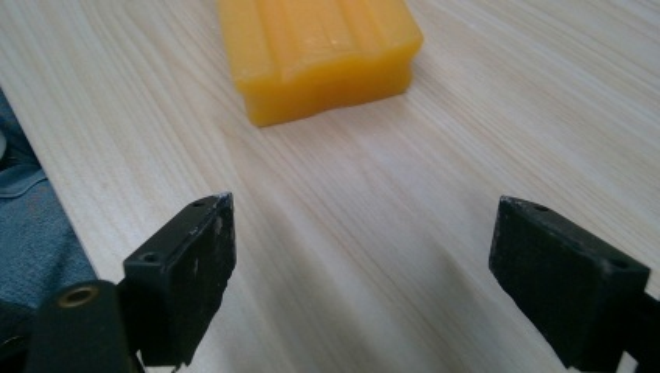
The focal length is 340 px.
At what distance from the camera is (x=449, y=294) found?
0.388ft

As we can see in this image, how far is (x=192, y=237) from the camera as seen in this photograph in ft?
0.229

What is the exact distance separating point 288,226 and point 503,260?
0.074m

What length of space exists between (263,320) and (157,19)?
6.32 inches

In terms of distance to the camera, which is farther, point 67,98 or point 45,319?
point 67,98

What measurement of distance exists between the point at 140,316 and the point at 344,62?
10.1cm

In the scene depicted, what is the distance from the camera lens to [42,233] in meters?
0.220

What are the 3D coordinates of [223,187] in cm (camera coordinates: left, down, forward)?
(4.3, 0.0, 13.6)

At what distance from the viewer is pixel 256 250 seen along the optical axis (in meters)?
0.125

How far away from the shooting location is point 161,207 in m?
0.133

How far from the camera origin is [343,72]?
0.416 ft

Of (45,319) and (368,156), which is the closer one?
(45,319)

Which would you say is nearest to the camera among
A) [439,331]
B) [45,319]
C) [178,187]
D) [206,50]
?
[45,319]

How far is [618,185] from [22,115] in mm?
258

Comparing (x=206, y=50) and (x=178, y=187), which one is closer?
(x=178, y=187)

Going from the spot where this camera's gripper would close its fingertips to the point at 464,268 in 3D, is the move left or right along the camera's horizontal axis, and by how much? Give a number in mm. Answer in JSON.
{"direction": "right", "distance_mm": 40}

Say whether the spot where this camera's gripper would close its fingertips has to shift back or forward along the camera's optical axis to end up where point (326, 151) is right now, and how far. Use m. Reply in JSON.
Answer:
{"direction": "forward", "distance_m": 0.029}

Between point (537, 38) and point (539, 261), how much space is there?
137 millimetres

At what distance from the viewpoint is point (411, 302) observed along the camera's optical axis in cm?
11.7

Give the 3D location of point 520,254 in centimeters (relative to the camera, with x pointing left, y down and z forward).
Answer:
(-4.6, 1.6, 8.1)

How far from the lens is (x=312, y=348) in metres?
0.112

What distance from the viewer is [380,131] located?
0.144 m

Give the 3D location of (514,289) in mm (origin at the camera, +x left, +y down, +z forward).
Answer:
(-46, 26, 83)

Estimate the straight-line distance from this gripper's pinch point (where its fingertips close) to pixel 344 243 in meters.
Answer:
0.020

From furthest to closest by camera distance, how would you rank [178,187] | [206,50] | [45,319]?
[206,50] > [178,187] > [45,319]

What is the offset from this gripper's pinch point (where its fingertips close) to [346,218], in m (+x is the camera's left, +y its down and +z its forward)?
(0.002, 0.006, 0.017)

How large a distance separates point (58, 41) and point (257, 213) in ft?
0.477
